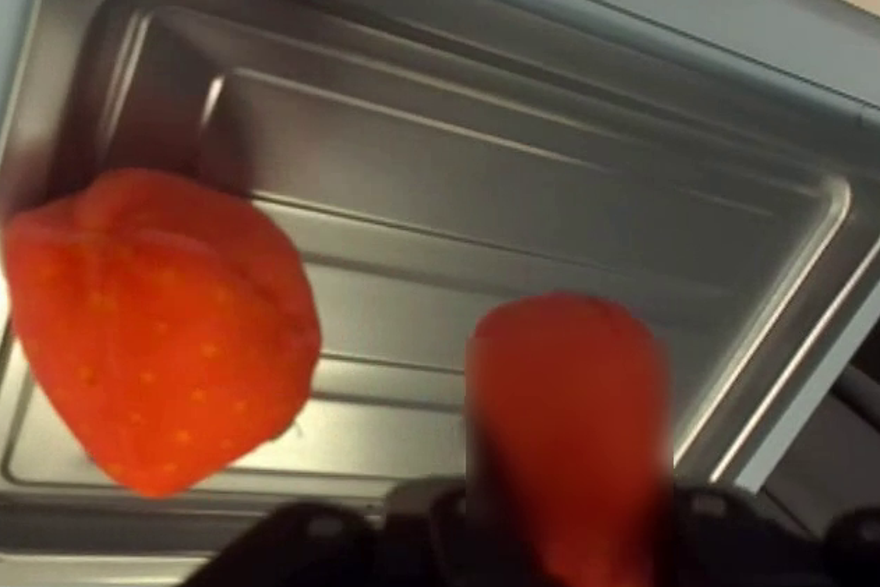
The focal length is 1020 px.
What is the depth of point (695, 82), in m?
0.224
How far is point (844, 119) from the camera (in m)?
0.249
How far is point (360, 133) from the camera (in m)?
0.204
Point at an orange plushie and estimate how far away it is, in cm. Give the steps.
Pixel: (158, 289)
Edge pixels: (99, 177), (235, 458)
Size in pixels = sqrt((235 - 99)^2 + (458 - 177)^2) = 312 px
True size ≈ 5.3 cm
Depth = focal length * true size / size in pixels = 1020 * 5.3 / 312 = 17.3 cm
